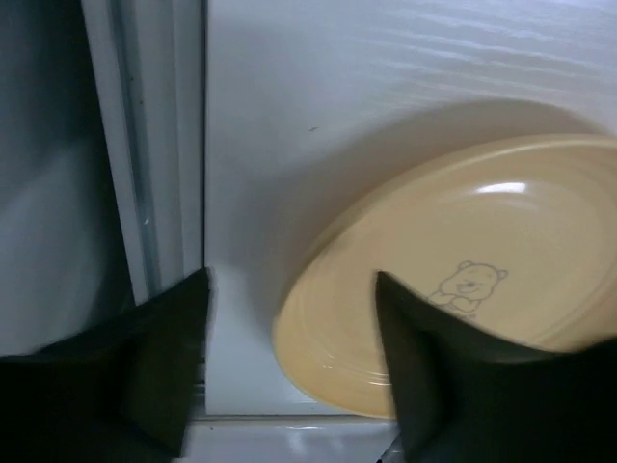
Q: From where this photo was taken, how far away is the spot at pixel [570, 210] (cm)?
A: 17.1 centimetres
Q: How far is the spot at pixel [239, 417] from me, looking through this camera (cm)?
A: 28.0 centimetres
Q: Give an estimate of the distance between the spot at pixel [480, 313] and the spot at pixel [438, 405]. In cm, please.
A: 15.9 centimetres
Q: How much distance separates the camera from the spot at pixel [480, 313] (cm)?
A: 21.8 centimetres
